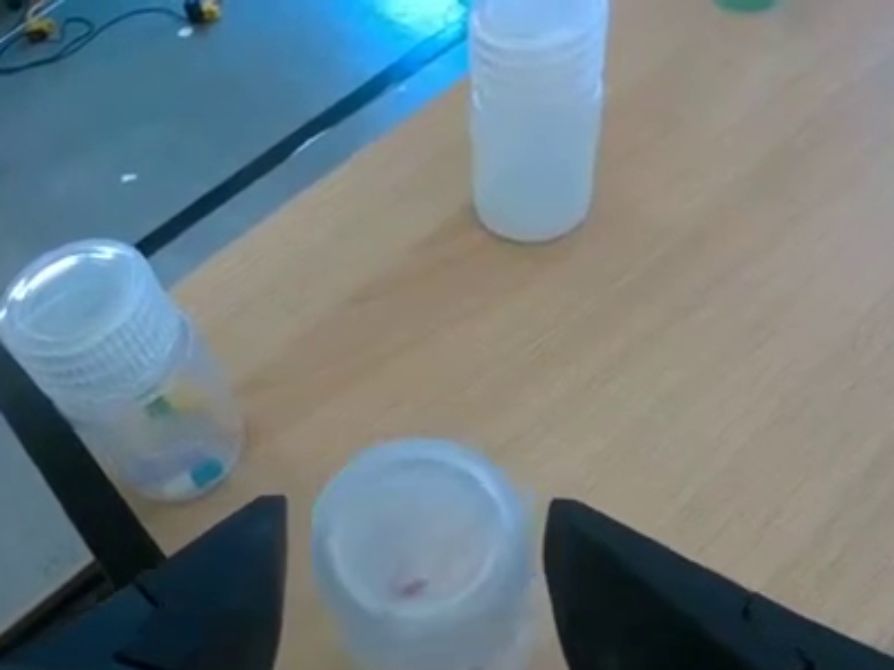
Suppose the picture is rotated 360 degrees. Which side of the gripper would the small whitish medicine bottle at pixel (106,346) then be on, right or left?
left
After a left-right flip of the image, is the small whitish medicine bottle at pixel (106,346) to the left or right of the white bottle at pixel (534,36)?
right
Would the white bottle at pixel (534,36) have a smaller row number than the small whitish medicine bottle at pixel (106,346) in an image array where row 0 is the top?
yes
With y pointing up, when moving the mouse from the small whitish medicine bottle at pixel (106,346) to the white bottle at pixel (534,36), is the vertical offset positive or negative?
positive
